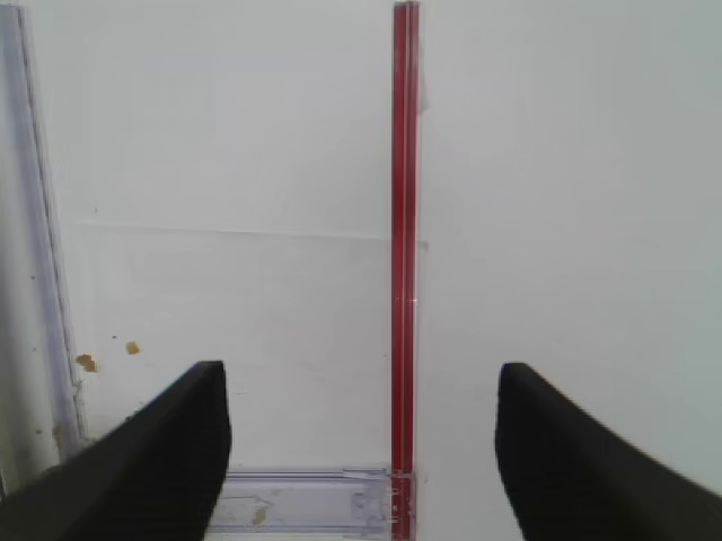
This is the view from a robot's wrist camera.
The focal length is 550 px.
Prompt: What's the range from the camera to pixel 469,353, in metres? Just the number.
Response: 0.259

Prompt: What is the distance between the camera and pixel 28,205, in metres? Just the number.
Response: 0.248

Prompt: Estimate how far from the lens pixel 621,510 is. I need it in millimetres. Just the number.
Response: 68

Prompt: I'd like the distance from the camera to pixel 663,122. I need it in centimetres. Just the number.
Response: 23.0

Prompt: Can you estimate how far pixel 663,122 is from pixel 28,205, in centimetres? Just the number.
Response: 27.6

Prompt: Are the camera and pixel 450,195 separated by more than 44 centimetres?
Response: No.

